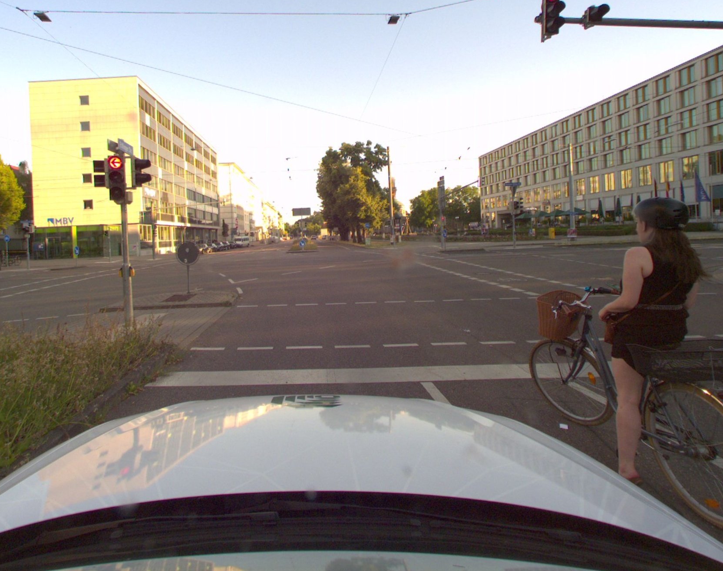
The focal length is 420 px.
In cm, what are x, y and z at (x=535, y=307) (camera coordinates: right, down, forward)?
(136, 15, 367)

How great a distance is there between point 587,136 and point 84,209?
8580 cm

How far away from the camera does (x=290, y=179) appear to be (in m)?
28.0

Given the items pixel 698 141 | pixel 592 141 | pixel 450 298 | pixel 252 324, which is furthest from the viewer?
pixel 592 141

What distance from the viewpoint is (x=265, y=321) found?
8036 millimetres

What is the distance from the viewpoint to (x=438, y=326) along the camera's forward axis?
7547mm

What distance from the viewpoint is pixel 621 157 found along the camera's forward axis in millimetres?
75526

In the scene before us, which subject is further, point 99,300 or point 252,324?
point 99,300

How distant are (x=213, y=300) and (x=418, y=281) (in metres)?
7.05

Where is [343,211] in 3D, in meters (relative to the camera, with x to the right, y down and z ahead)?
(-2.87, -11.12, 63.65)

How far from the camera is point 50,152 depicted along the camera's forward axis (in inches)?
1841

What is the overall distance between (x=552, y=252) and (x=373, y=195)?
38404 millimetres

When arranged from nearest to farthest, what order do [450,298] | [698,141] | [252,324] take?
[252,324], [450,298], [698,141]

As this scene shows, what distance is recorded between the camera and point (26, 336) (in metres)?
4.63

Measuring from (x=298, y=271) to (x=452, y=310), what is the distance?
10193 millimetres

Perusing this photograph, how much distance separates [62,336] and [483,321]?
6584mm

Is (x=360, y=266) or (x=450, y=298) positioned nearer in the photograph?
(x=450, y=298)

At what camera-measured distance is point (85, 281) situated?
56.9 ft

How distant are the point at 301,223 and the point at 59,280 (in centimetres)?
2959

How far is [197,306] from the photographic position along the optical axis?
378 inches

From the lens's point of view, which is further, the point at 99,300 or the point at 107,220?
the point at 107,220

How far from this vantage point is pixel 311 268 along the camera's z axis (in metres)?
20.0

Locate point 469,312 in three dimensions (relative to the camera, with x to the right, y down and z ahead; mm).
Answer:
(2094, 489, 8963)
